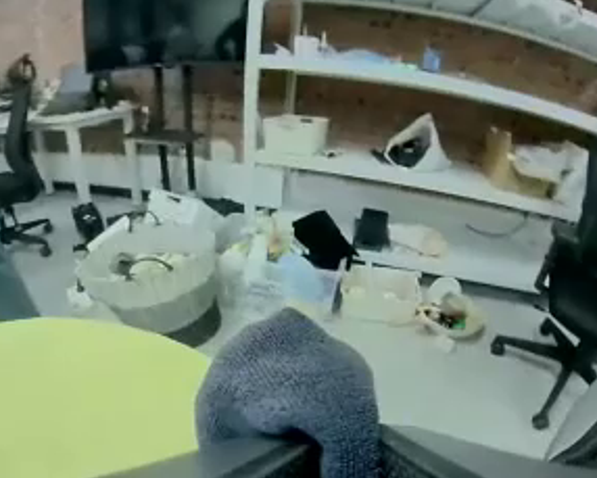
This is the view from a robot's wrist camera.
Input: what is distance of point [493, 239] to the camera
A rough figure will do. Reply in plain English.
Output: Approximately 6 feet.
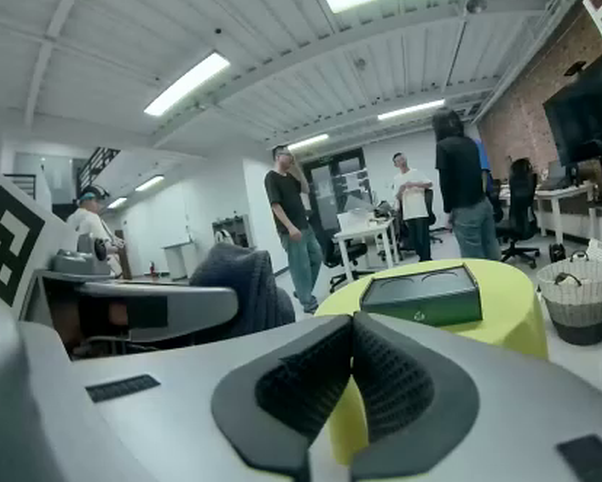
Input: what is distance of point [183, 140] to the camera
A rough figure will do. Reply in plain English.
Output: Approximately 13 feet.
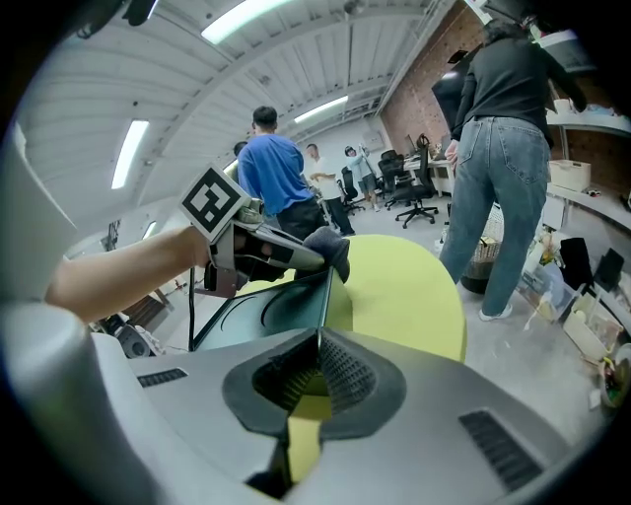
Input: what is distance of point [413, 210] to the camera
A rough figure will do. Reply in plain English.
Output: Approximately 7 feet.
